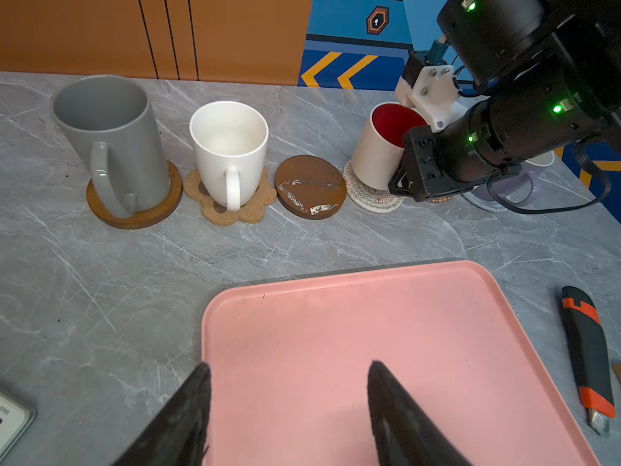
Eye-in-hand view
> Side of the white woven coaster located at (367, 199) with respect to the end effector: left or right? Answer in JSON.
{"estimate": "right"}
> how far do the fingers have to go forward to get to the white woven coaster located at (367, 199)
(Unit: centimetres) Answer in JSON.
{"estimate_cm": 31.2}
